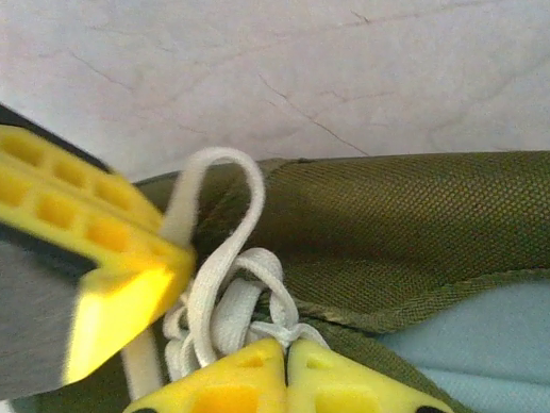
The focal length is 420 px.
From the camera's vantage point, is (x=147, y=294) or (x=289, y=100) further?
(x=289, y=100)

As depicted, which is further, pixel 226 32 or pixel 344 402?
pixel 226 32

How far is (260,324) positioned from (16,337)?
0.054 metres

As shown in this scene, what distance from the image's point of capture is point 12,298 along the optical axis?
8.1 centimetres

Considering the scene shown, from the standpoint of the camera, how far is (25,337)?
8.7 centimetres

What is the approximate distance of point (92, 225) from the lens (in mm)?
98

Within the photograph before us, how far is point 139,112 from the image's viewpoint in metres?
0.197

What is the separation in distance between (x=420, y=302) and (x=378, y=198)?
1.32 inches

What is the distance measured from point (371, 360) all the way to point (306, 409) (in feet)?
0.190

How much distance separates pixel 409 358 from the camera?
0.122m

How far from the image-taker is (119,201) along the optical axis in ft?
0.383

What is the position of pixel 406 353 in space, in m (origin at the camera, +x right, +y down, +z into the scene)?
(0.039, 0.043, 0.122)

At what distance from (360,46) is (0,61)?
228mm

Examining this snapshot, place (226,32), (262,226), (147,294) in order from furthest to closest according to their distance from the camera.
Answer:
(226,32) > (262,226) > (147,294)

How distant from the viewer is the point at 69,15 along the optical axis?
9.00 inches

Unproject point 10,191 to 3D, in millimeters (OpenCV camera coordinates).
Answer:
(-57, -3, 90)

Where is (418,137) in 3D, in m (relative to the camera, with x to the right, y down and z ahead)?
(0.047, -0.023, 0.137)

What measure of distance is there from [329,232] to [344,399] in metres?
0.055

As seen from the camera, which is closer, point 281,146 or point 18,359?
point 18,359

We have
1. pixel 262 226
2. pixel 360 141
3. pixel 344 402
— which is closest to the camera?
pixel 344 402

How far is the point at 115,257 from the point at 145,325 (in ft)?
0.079

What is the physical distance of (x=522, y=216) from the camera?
0.315 ft

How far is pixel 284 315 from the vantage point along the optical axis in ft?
0.353
